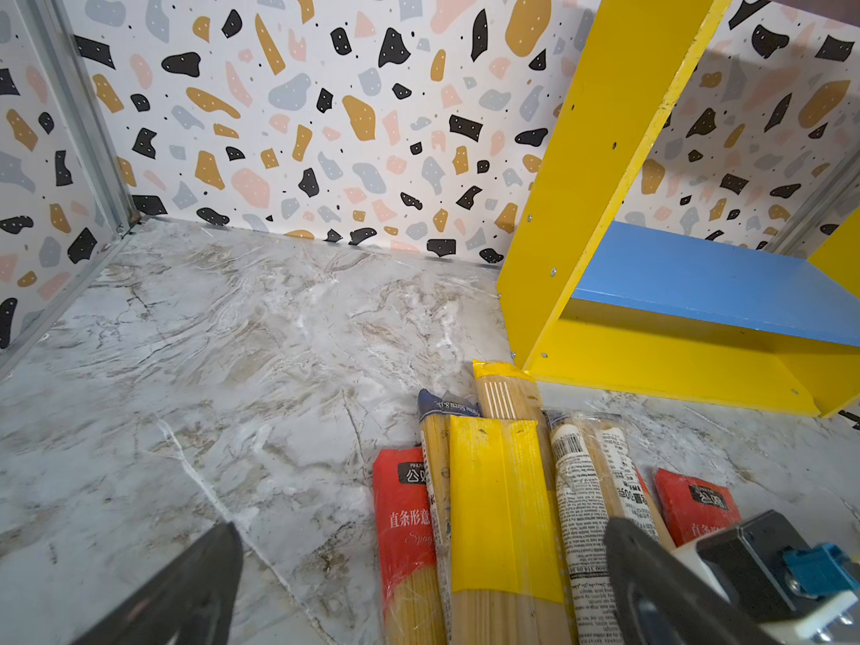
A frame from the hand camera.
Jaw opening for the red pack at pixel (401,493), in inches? around 1.8in
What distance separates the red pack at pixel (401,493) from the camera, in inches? around 12.7in
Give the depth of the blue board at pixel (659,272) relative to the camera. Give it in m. around 0.463m
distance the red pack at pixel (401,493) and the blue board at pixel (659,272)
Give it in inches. around 16.1in
